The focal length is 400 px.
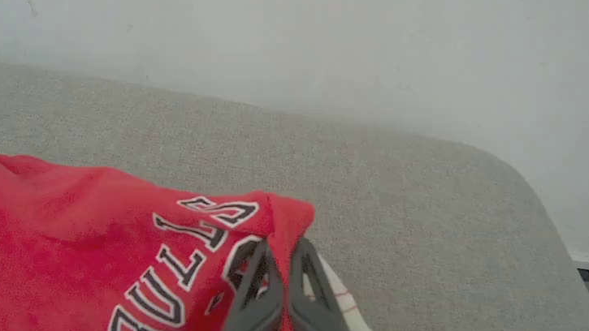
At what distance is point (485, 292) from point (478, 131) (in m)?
0.305

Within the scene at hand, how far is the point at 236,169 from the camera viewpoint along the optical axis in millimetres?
327

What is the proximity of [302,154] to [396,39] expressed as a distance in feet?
0.635

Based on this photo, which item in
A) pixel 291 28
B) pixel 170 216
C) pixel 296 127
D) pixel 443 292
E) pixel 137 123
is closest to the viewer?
pixel 170 216

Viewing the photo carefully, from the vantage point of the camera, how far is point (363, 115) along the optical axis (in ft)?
1.749

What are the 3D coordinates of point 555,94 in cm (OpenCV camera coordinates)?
(31.9, -8.7, 50.2)

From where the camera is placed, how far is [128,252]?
131 mm

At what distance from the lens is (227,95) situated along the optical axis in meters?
0.516

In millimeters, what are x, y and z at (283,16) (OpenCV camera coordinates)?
(-13, -159, 445)

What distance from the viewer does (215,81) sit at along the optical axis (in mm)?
504

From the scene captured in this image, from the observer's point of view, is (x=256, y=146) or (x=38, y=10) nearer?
(x=256, y=146)

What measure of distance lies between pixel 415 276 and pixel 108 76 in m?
0.428

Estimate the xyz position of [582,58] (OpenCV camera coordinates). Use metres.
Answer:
(0.327, -0.121, 0.467)

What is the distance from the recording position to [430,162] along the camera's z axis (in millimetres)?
403

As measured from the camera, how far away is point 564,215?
0.659 meters

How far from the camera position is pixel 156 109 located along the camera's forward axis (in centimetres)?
36.7

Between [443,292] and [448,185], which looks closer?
[443,292]

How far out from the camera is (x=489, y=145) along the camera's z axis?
56.0 centimetres

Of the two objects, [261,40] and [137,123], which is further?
[261,40]

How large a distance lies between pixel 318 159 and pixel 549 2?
0.973 feet

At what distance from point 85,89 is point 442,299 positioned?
35.1cm

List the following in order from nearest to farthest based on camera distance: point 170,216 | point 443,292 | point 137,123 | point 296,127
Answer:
point 170,216, point 443,292, point 137,123, point 296,127

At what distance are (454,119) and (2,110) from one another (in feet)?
1.619
